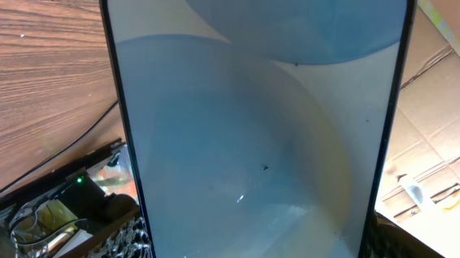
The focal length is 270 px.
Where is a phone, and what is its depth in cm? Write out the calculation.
Location: (257, 63)
Edge pixels: (125, 128), (390, 128)
Apparent size = 390 - 125 = 265 px
Actual size ~ 7.5 cm
Depth = focal length * actual size / apparent size = 270 * 7.5 / 265 = 7.6 cm
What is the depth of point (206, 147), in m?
0.077
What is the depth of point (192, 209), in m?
0.085
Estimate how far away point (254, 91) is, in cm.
7.2
